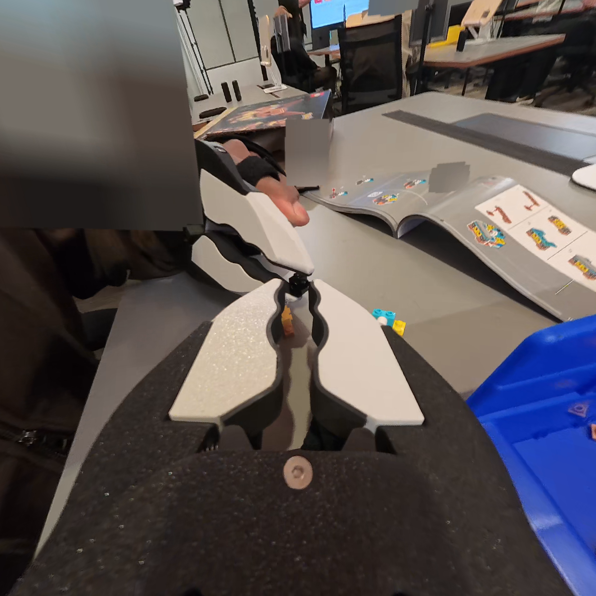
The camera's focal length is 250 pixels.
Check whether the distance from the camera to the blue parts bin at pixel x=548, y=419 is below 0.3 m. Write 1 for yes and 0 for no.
1
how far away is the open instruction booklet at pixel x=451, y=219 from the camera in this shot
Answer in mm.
I'd estimate 233 mm.
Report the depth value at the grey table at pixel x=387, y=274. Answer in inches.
It's 9.9 in away.
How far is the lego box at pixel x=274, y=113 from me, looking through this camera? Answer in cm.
49.4 cm from the camera.
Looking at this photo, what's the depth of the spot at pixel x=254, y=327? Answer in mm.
I'd say 93 mm.
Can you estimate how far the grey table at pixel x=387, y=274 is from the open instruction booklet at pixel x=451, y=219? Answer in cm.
Just about 7.5 cm.
